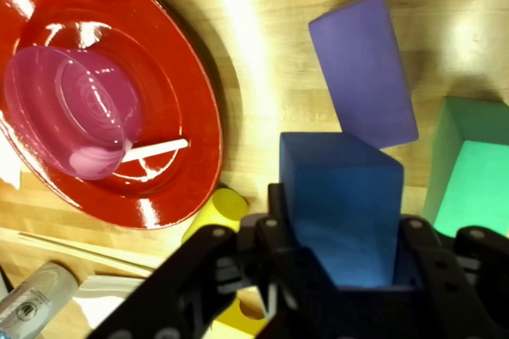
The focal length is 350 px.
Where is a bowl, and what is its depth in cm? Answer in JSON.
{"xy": [71, 105], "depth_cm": 33.4}
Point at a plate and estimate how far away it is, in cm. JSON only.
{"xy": [200, 117], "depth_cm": 28.5}
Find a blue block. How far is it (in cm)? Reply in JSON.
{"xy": [346, 221], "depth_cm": 12.2}
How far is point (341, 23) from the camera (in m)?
0.165
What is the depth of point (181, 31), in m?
0.249
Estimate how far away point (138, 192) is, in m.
0.362
